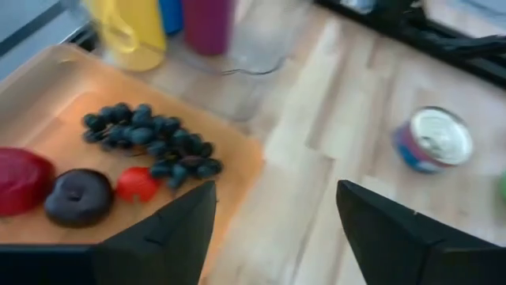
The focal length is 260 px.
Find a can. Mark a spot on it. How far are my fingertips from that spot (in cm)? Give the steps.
Where the fingertips would meet: at (279, 189), depth ≈ 11.0 cm
Can: at (432, 141), depth ≈ 32.1 cm
Forward = object depth − fingertip depth = 32.1 − 11.0 = 21.1 cm
Right of the fingertips ≈ 21.4 cm
Down from the fingertips ≈ -2.4 cm
Distance = √(forward² + right² + down²) = √(21.1² + 21.4² + (-2.4)²) = 30.1 cm
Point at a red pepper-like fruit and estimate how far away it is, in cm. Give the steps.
Location: (137, 185)
Edge pixels: (123, 172), (150, 199)
Span in the image = √((150 − 123)² + (199 − 172)²) = 38 px
True span ≈ 3.8 cm
Depth = focal length × true span ÷ span in the image = 260 × 3.8 ÷ 38 = 26.0 cm
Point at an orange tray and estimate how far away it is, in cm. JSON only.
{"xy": [64, 85], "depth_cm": 30.2}
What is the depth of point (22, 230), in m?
0.245
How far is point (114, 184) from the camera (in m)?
0.277
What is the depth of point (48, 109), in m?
0.296
